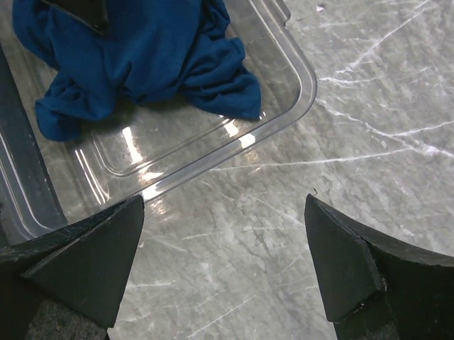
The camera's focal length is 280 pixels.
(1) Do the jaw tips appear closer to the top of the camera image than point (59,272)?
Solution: Yes.
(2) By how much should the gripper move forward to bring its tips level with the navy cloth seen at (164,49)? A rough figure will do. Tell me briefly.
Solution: Close to 8 inches.
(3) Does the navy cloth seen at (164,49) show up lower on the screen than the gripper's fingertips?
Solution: No.
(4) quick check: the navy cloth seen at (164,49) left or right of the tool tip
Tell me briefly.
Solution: From what I can see, left.
